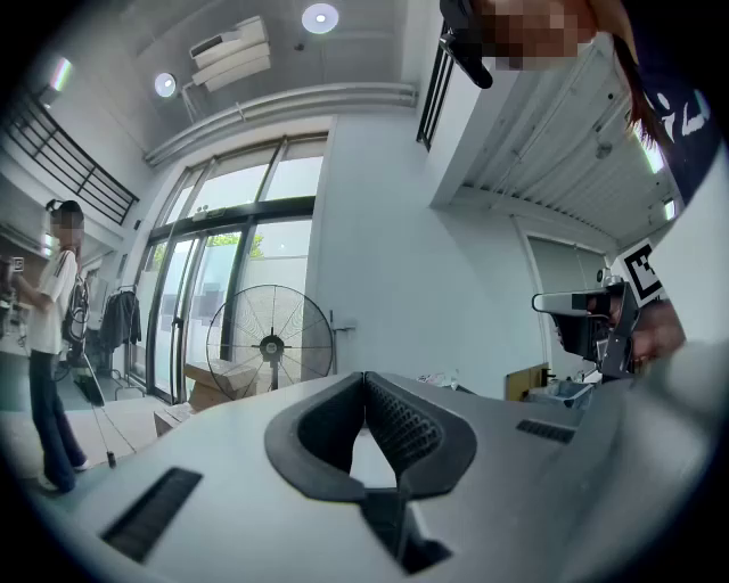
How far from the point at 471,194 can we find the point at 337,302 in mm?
1904

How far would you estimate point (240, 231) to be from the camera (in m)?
1.911

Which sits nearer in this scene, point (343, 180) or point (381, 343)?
point (381, 343)

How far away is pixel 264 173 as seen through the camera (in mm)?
2161

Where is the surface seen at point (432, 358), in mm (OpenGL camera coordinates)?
(558, -558, -1280)

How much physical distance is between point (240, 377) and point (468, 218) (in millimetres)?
2667

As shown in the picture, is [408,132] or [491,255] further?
[408,132]

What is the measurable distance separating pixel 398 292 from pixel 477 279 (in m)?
0.822

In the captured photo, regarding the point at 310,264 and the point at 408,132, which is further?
the point at 408,132

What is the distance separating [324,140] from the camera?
2503mm

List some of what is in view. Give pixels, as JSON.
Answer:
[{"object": "standing fan", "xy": [270, 341]}]

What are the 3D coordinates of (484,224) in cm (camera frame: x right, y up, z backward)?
(138.9, 73.5, -166.5)

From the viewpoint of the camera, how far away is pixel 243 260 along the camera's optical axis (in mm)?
1794

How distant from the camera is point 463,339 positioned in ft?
4.348

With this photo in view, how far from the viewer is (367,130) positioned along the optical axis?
2.115m

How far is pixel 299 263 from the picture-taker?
1822 millimetres

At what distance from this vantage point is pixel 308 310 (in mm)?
1375

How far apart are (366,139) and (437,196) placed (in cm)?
147.7
